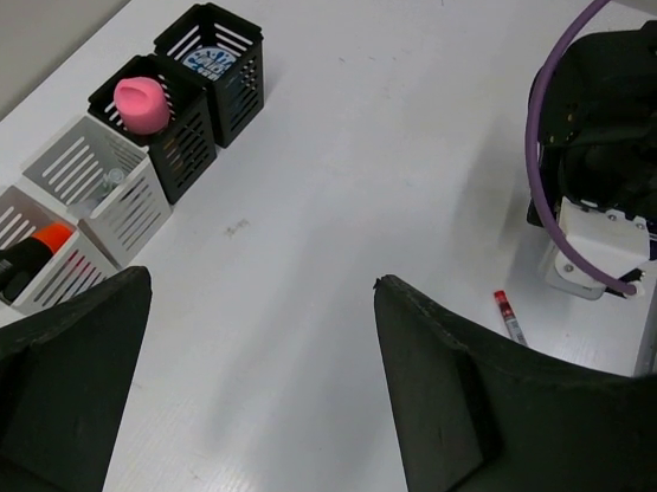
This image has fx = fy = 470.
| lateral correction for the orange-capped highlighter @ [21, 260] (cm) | left by 19.3 |
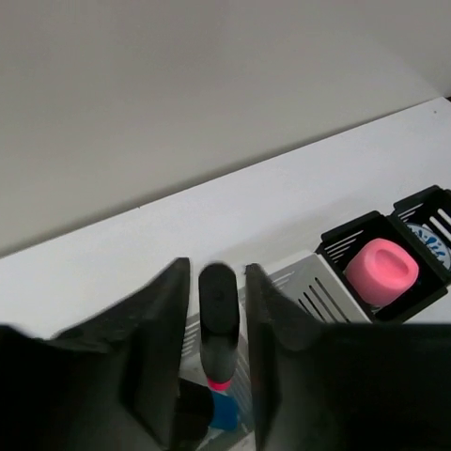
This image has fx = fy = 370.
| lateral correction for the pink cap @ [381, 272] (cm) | right by 11.1 |
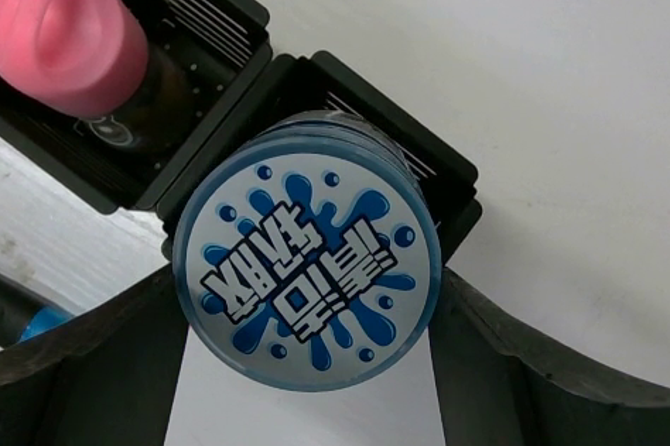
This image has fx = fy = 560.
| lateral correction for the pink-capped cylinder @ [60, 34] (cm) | left by 7.0 |
